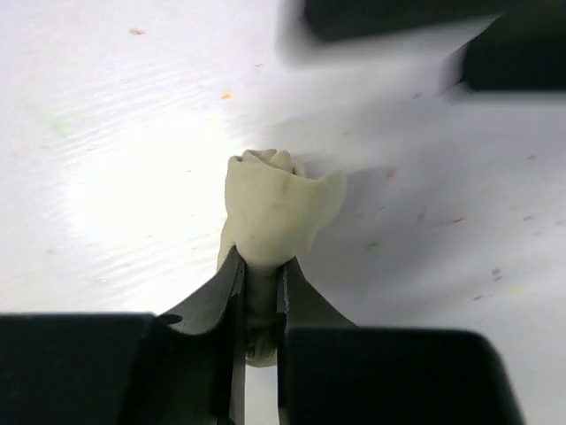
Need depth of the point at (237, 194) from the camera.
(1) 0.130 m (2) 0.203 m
1
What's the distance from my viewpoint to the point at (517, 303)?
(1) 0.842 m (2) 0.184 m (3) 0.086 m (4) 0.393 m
2
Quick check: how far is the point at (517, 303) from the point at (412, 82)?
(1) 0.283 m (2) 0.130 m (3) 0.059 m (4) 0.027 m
2
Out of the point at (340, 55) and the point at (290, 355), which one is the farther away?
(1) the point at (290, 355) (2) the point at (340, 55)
2
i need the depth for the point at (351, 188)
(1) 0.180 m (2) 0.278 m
1
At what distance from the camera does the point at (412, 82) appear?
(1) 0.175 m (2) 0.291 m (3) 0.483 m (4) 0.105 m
1
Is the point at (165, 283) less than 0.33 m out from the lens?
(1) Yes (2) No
1
